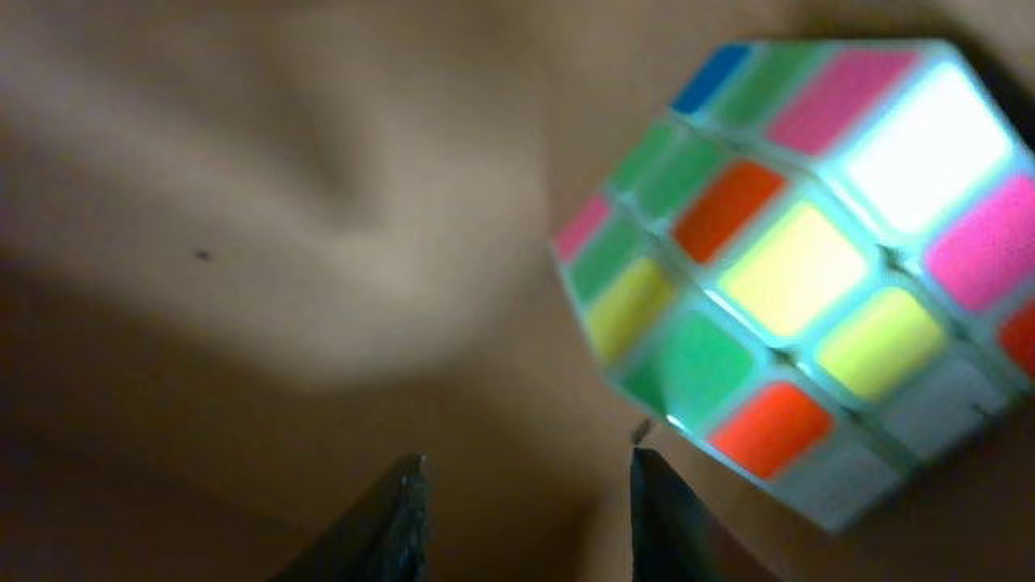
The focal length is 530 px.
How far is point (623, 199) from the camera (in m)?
0.11
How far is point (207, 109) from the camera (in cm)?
10.7
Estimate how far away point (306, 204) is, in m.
0.12
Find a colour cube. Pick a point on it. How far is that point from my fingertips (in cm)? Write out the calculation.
Where the fingertips would meet: pixel (511, 481), depth ≈ 9.5 cm
Colour cube: pixel (796, 251), depth ≈ 7.0 cm
Forward = object depth − fingertip depth = 7.0 − 9.5 = -2.5 cm
Right of the fingertips ≈ 3.8 cm
Down from the fingertips ≈ -4.0 cm
Total distance = √(forward² + right² + down²) = √((-2.5)² + 3.8² + (-4.0)²) = 6.1 cm
